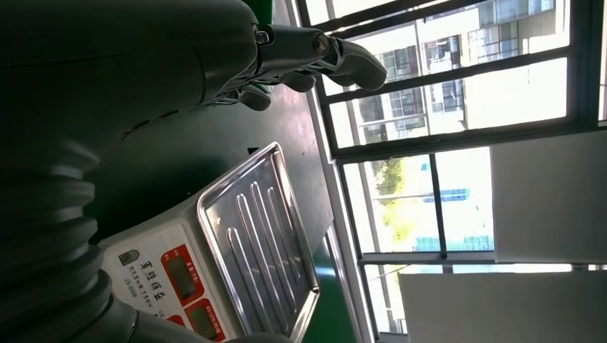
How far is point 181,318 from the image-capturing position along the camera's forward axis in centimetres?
34.8
